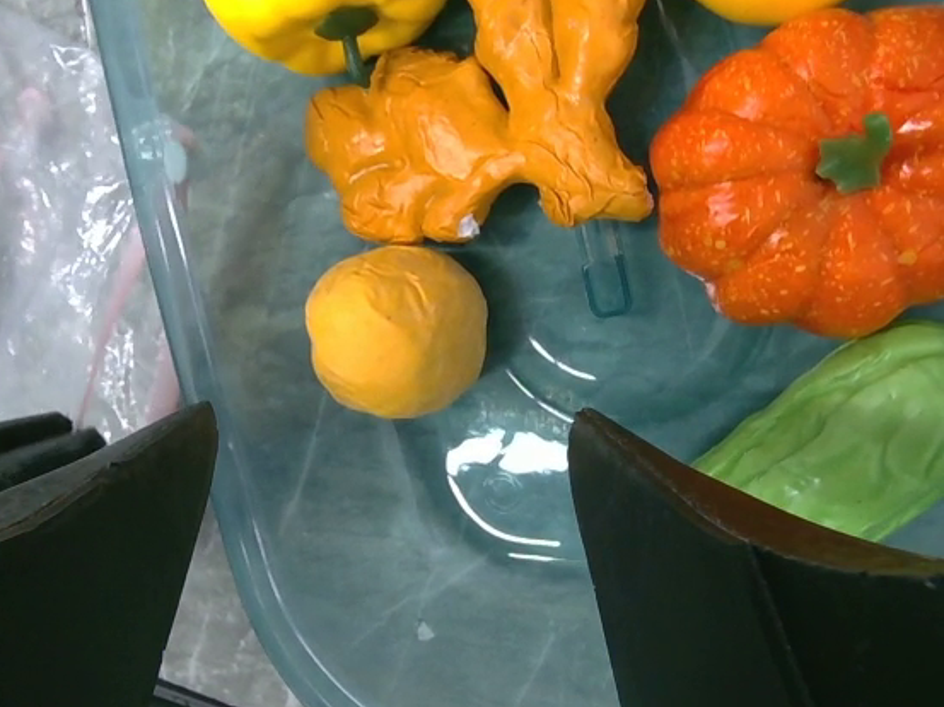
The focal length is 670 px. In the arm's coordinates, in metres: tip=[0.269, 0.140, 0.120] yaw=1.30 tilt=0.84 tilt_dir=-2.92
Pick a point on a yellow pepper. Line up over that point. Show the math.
Yellow pepper: at (313, 2)
Going straight down, the gripper lands at: (539, 348)
Gap right in the picture: about -0.049 m
Gap up in the picture: about 0.108 m
Picture right, in the arm's axes = (cos(yaw), sin(yaw)) = (cos(1.30), sin(1.30)) = (0.267, 0.964)
Picture up, in the arm's axes = (-sin(yaw), cos(yaw)) = (-0.964, 0.267)
Move = gap right * picture right + gap up * picture up = -0.049 * (0.267, 0.964) + 0.108 * (-0.964, 0.267) = (-0.117, -0.018) m
New position = tip + move = (0.269, 0.140) + (-0.117, -0.018) = (0.152, 0.122) m
Distance to move = sqrt((-0.117)^2 + (-0.018)^2) = 0.118 m
Lined up before the move (within 0.02 m)? 0.118 >= 0.02, so no
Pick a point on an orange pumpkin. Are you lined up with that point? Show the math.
Orange pumpkin: at (798, 164)
Going straight down, the gripper lands at: (539, 348)
Gap right in the picture: about 0.077 m
Gap up in the picture: about 0.058 m
Picture right, in the arm's axes = (cos(yaw), sin(yaw)) = (cos(1.30), sin(1.30)) = (0.267, 0.964)
Picture up, in the arm's axes = (-sin(yaw), cos(yaw)) = (-0.964, 0.267)
Move = gap right * picture right + gap up * picture up = 0.077 * (0.267, 0.964) + 0.058 * (-0.964, 0.267) = (-0.035, 0.090) m
New position = tip + move = (0.269, 0.140) + (-0.035, 0.090) = (0.234, 0.230) m
Distance to move = sqrt((-0.035)^2 + 0.090^2) = 0.097 m
Lined up (within 0.02 m)? 0.097 >= 0.02, so no
